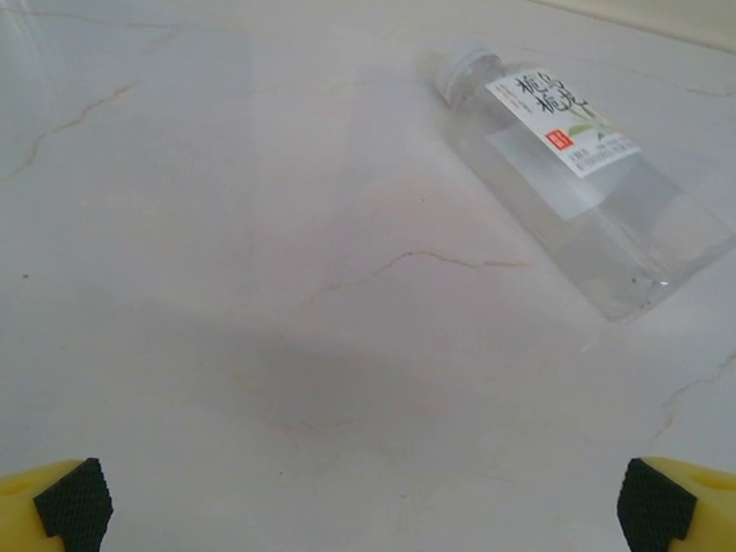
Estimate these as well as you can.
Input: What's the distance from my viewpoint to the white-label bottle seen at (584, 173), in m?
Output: around 0.275 m
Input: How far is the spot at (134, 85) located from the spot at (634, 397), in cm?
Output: around 34.5 cm
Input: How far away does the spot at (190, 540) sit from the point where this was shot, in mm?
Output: around 201 mm
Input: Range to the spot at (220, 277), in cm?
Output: around 26.6 cm
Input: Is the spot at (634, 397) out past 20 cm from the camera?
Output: yep
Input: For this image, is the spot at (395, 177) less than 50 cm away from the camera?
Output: yep
